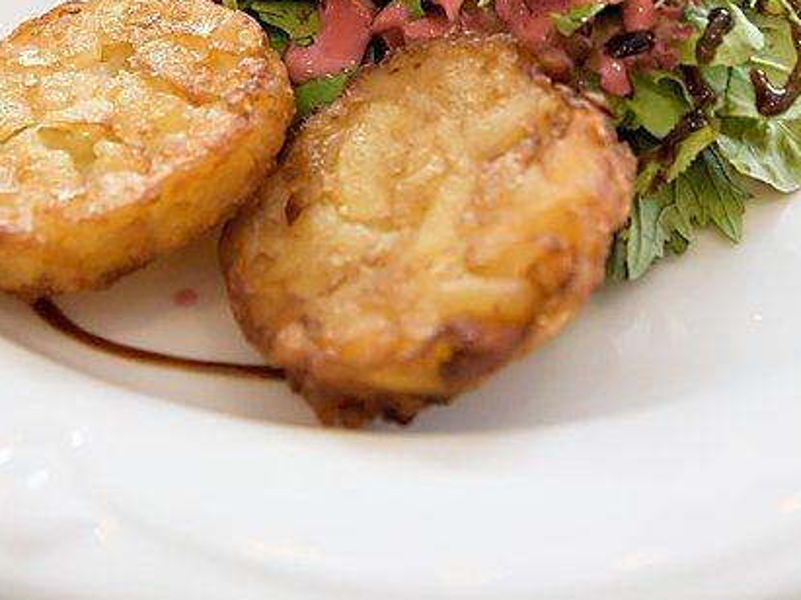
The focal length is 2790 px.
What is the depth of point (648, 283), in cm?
46.2
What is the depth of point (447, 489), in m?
0.413
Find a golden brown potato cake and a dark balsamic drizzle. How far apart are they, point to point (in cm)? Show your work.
Golden brown potato cake: pixel (427, 230), depth ~ 43.6 cm
Dark balsamic drizzle: pixel (147, 351), depth ~ 45.2 cm
Offset in the image plane ~ 5.0 cm
Depth offset = 45.2 - 43.6 = 1.6 cm
Distance = sqrt(offset in the image plane**2 + depth offset**2) = sqrt(5.0**2 + 1.6**2) = 5.2 cm
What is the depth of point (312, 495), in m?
0.411
